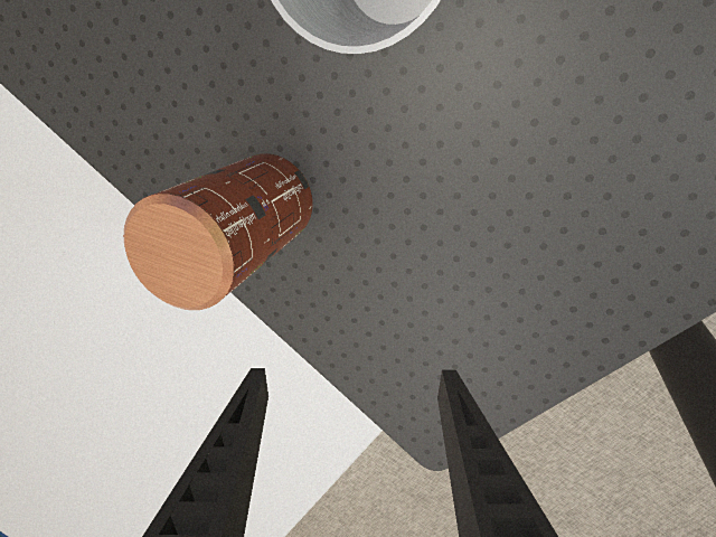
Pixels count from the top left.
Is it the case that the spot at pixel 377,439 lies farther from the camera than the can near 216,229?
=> Yes
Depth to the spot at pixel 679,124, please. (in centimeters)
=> The depth is 26.6 centimeters.
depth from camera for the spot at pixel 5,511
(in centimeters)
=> Looks like 66.3 centimeters.
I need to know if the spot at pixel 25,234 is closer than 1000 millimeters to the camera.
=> Yes
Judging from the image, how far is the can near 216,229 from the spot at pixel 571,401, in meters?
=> About 1.045 meters, straight-line.
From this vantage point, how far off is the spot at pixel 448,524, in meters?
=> Close to 1.321 meters.
